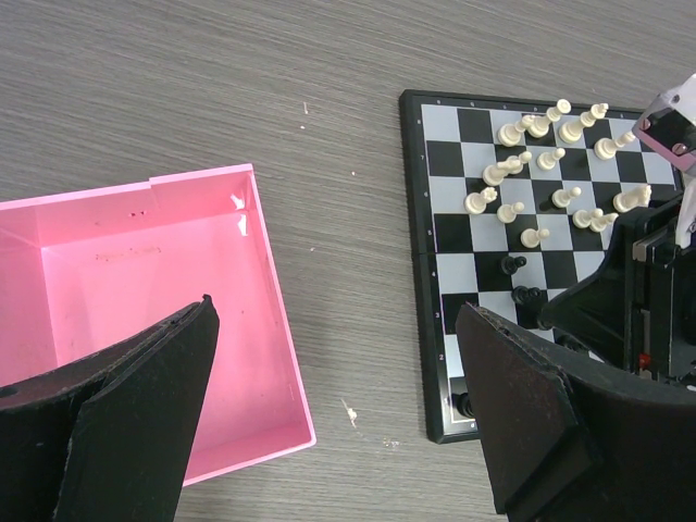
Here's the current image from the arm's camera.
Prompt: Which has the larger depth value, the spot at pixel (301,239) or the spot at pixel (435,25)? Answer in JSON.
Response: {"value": "spot at pixel (435,25)"}

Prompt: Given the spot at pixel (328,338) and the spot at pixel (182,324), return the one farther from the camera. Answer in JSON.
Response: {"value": "spot at pixel (328,338)"}

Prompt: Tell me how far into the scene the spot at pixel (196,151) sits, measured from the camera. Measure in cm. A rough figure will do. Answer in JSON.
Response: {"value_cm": 32}

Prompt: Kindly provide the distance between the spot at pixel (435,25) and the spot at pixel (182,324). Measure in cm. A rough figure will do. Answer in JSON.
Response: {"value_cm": 39}

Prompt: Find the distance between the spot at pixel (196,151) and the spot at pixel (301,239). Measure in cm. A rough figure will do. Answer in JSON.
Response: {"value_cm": 10}

